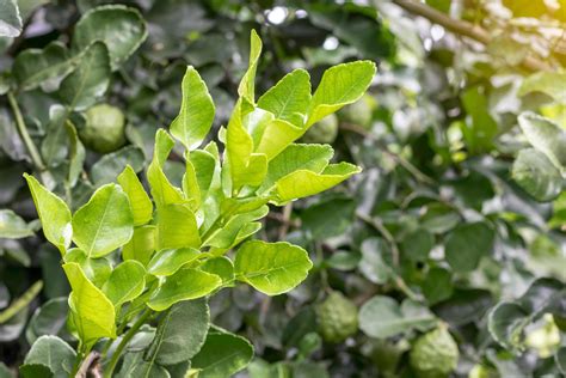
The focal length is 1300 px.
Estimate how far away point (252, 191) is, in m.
0.855
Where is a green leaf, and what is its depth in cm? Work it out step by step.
Pixel: (313, 181)
Endpoints: (276, 193), (360, 168)
Span in the image = √((360 − 276)² + (193 − 168)²) = 88 px
Actual span ≈ 5.6 cm
Depth = focal length × actual span ÷ span in the image = 1300 × 5.6 ÷ 88 = 82.7 cm
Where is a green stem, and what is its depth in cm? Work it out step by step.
Pixel: (25, 133)
Endpoints: (8, 92), (42, 171)
Span in the image = √((42 − 8)² + (171 − 92)²) = 86 px
Actual span ≈ 7.4 cm
Depth = focal length × actual span ÷ span in the image = 1300 × 7.4 ÷ 86 = 111.9 cm
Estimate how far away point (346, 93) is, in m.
0.854
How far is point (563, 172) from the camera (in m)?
1.102
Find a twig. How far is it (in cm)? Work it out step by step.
Pixel: (389, 153)
Endpoints: (340, 123), (432, 183)
Span in the image = √((432 − 340)² + (183 − 123)²) = 110 px
Actual span ≈ 11.4 cm
Depth = focal length × actual span ÷ span in the image = 1300 × 11.4 ÷ 110 = 134.7 cm
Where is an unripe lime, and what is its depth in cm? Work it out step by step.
Pixel: (337, 317)
Endpoints: (337, 292), (337, 341)
Span in the image = 341 − 292 = 49 px
Actual span ≈ 4.7 cm
Depth = focal length × actual span ÷ span in the image = 1300 × 4.7 ÷ 49 = 124.7 cm
